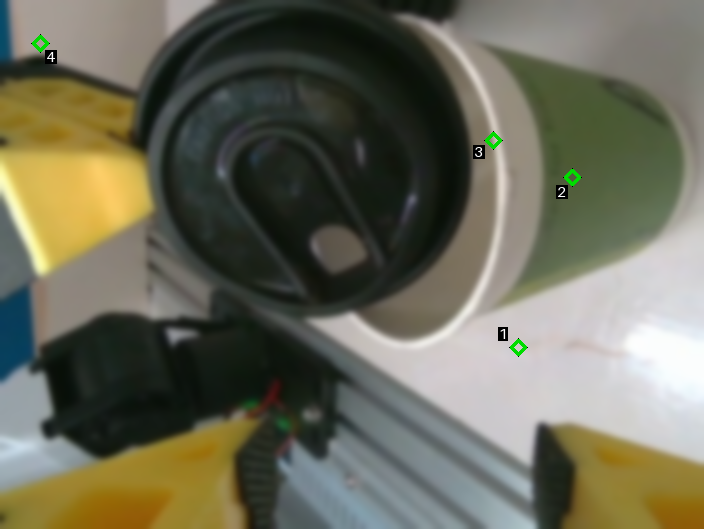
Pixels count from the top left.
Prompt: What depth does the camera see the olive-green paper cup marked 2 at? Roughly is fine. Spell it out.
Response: fourteen centimetres

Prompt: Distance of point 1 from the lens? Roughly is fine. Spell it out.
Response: twenty-eight centimetres

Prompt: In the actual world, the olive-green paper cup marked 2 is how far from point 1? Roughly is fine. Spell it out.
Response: fifteen centimetres

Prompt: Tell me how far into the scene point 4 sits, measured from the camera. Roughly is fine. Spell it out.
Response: sixty-three centimetres

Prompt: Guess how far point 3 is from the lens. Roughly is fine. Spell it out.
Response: thirteen centimetres

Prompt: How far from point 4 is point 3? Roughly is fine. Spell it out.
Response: sixty-four centimetres

